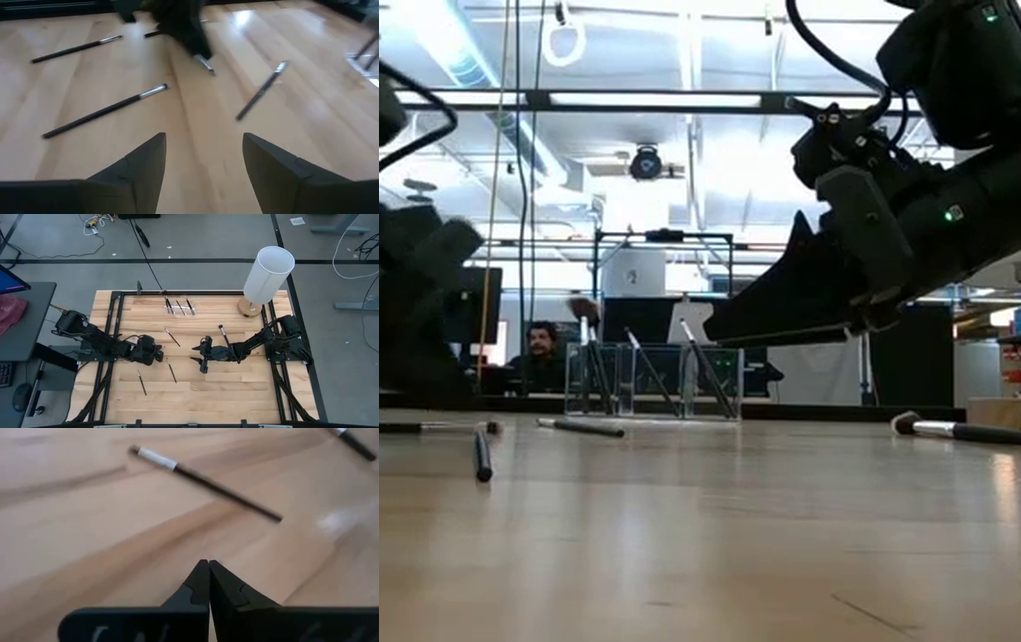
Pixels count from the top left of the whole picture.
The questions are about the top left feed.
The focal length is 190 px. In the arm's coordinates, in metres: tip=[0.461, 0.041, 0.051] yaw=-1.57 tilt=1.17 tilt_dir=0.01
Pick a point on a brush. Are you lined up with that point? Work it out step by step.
Brush: pixel (107, 110)
Spot straight below the gripper: (201, 188)
Error right in the image ≈ -0.101 m
Error up in the image ≈ 0.085 m
Image right, in the arm's axes = (cos(yaw), sin(yaw)) = (cos(-1.57), sin(-1.57)) = (0.001, -1.000)
Image up, in the arm's axes = (-sin(yaw), cos(yaw)) = (1.000, 0.001)
Move = error right × image right + error up × image up = -0.101 × (0.001, -1.000) + 0.085 × (1.000, 0.001) = (0.085, 0.101) m
Goal = tip + move = (0.461, 0.041) + (0.085, 0.101) = (0.546, 0.142) m
Distance to move = √(0.085² + 0.101²) = 0.132 m
Lined up (within 0.02 m)? 0.132 ≥ 0.02, so no
